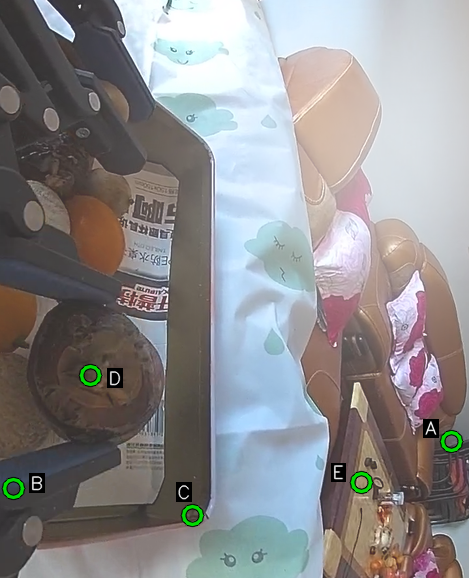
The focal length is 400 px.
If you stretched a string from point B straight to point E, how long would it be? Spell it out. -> one hundred fifty-nine centimetres
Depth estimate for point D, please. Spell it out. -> ten centimetres
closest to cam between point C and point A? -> point C
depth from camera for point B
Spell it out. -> six centimetres
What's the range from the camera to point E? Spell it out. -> one hundred thirty-eight centimetres
